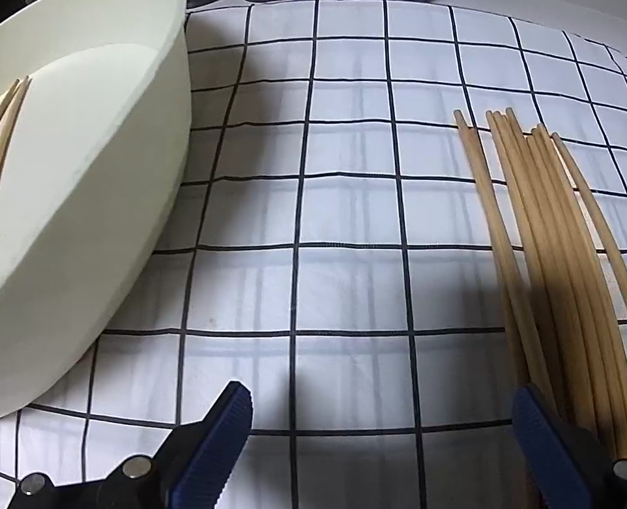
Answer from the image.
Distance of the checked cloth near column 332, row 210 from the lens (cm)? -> The camera is 18.0 centimeters from the checked cloth near column 332, row 210.
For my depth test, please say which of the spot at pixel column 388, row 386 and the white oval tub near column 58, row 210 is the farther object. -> The spot at pixel column 388, row 386, by depth.
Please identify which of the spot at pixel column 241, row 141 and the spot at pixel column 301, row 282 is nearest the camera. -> The spot at pixel column 301, row 282.
